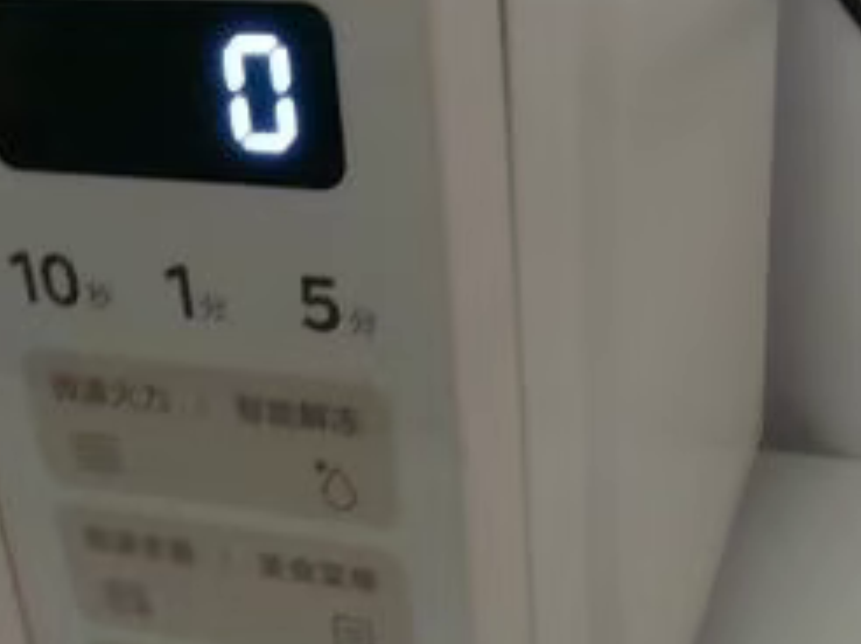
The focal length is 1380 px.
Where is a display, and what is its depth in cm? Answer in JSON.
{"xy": [99, 85], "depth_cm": 17.4}
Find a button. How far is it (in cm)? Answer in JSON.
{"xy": [211, 435], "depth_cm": 19.4}
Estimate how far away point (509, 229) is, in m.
0.18
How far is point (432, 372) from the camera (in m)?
0.18
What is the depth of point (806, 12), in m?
0.43
